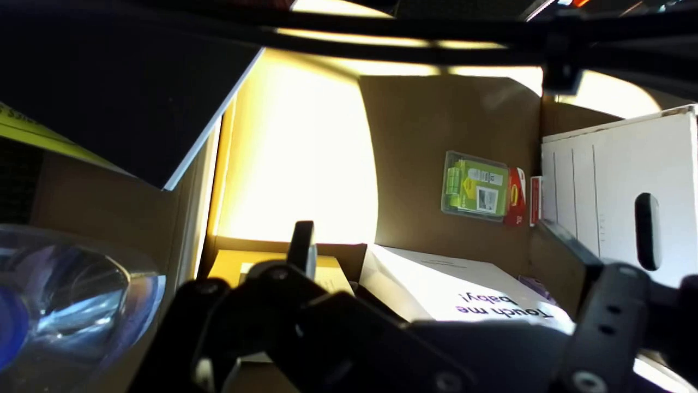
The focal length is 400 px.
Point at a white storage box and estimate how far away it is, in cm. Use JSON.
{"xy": [616, 164], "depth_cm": 58.7}
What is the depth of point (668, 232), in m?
0.514
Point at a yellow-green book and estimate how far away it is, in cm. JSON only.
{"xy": [32, 134], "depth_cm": 24.4}
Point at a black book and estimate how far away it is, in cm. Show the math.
Pixel: (131, 109)
Edge pixels: (93, 152), (131, 23)
Size in the image = √((131 - 93)² + (152 - 23)²) = 134 px
True size ≈ 9.0 cm
Depth = focal length × true size / size in the image = 400 × 9.0 / 134 = 26.9 cm
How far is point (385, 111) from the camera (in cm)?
60.5
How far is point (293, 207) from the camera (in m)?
0.568
